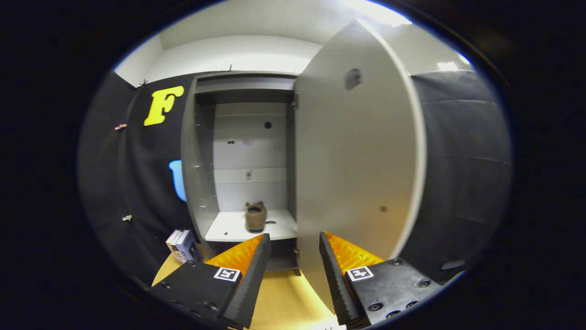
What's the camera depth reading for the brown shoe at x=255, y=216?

48.6 cm

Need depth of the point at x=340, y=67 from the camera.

20.2 cm

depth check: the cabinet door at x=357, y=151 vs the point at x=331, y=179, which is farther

the point at x=331, y=179

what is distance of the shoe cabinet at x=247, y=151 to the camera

65.9 cm

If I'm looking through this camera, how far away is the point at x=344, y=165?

23.4 cm

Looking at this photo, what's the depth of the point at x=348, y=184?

22.8 cm

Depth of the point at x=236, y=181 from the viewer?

66.1 cm

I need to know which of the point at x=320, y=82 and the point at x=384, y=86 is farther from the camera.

the point at x=320, y=82

